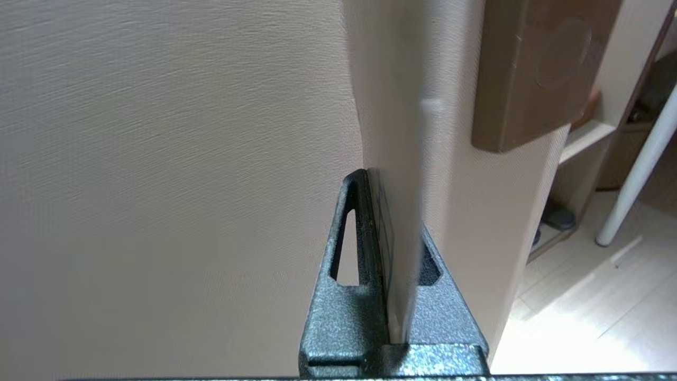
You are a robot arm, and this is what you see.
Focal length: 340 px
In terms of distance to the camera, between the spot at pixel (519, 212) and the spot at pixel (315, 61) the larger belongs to the spot at pixel (519, 212).
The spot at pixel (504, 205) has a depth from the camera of 280 mm.
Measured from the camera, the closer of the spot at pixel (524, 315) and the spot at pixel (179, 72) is the spot at pixel (179, 72).
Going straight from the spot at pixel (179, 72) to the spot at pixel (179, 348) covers 161 mm.
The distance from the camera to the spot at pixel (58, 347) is 164 mm.
